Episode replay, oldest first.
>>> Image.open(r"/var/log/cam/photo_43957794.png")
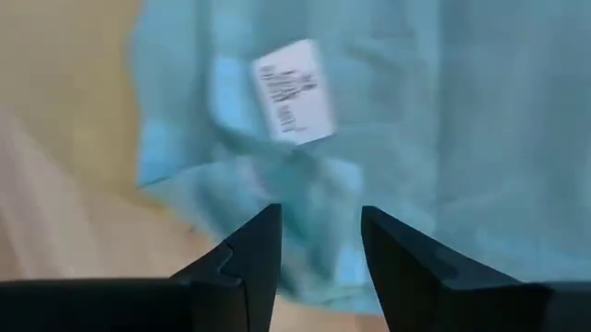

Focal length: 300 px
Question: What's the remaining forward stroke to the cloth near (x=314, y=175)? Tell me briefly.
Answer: 53mm along the approach axis.

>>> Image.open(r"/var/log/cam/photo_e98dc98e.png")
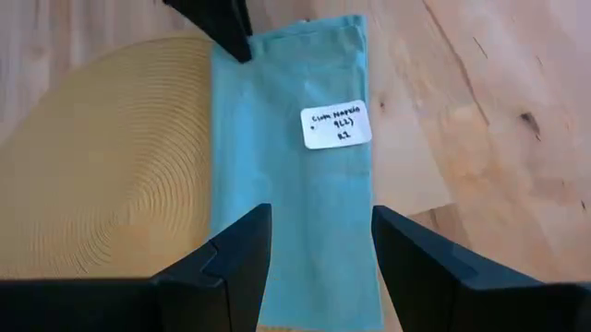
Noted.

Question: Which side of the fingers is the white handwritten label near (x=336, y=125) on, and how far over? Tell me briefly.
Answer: Probably 20mm to the right.

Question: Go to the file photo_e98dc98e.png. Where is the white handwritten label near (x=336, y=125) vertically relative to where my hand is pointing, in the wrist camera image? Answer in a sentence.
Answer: That's 4mm up, gripper frame.

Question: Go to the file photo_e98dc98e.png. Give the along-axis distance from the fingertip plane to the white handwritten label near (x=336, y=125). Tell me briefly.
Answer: 137mm more.

